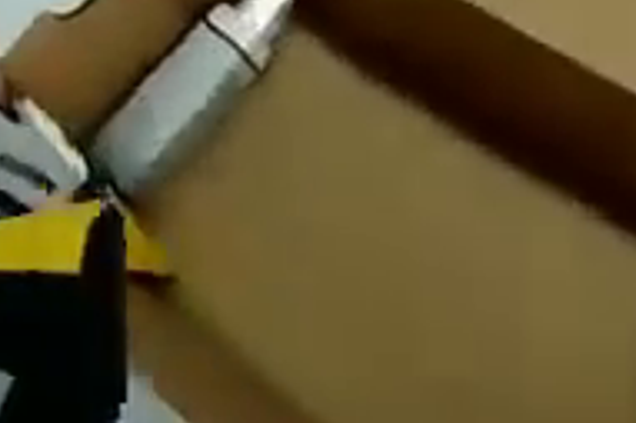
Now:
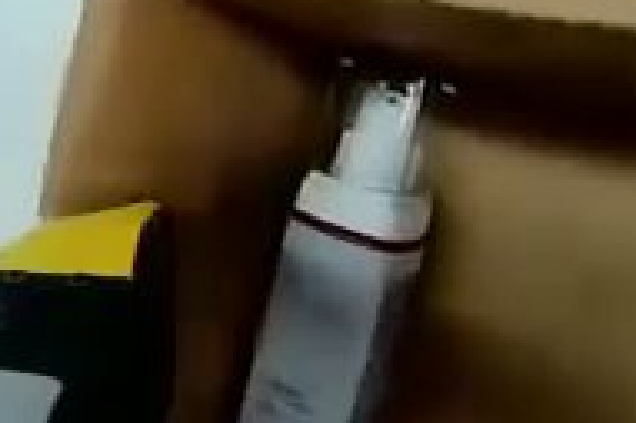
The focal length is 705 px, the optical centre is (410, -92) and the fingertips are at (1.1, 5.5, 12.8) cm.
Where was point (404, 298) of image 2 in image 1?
[235, 94]
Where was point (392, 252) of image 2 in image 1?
[246, 64]
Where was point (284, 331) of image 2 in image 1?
[165, 78]
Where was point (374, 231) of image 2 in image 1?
[245, 49]
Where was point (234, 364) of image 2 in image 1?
[123, 89]
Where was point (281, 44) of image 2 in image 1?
out of view
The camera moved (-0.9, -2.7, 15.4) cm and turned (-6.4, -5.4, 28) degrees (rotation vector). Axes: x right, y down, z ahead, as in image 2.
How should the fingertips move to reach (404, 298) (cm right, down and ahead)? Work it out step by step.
Same point in image 1: (235, 94)
Lens distortion: too large to triangulate
Depth by eye ≈ 15.7 cm
Right of the camera ≈ -0.1 cm
Down from the camera ≈ 9.7 cm
From the fingertips = (right, down, depth) - fingertips = (-0.1, 9.7, 15.7) - (1.1, 5.5, 12.8) = (-1.2, 4.2, 2.9) cm
If I closed now, would that point be between the fingertips? no
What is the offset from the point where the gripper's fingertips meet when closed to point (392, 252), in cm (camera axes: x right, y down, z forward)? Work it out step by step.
Same point in image 1: (246, 64)
Lens distortion: noticeable, but triangulation still works here
Corrected for the turn = (246, 64) rotated by (6.4, 5.4, -28) degrees = (385, 25)
Parallax in y = 25 - 252 = -227 px
Pixels from centre = 25 - (-92) = 117 px
Depth = (focal length · move down - pixels from centre · move ahead) / parallax = (705 · (-2.7) - 117 · 15.4) / (-227) = (-1903.5 - 1801.8) / (-227) = -3705.3 / (-227) = 16.3 cm
Right of the camera ≈ -0.5 cm
Down from the camera ≈ 8.7 cm
From the fingertips = (right, down, depth) - fingertips = (-0.5, 8.7, 16.3) - (1.1, 5.5, 12.8) = (-1.6, 3.2, 3.5) cm
If I closed now, would that point be between the fingertips? no
